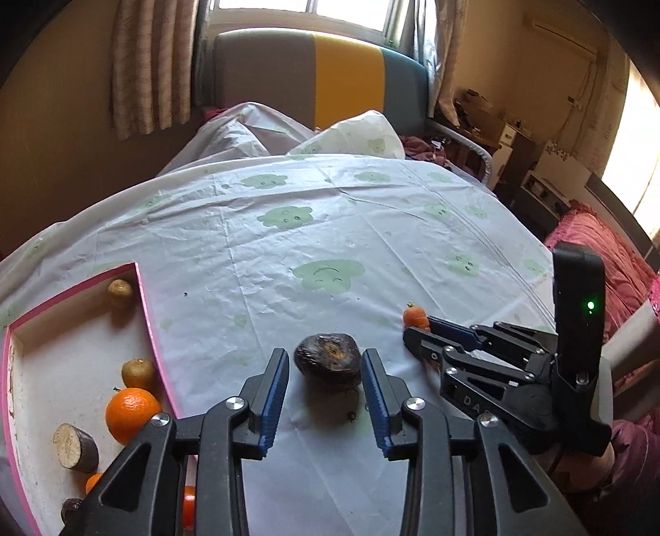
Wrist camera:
nearer of the surface at 235,350 and the surface at 418,294 ... the surface at 235,350
less depth (the surface at 486,216 vs the surface at 184,341) ... the surface at 184,341
the surface at 189,166 depth (from camera) ... 41.2 centimeters
Distance (the surface at 253,368, the surface at 235,350) ... 2.0 centimeters
the surface at 120,229 depth from viewpoint ... 23.1 centimeters
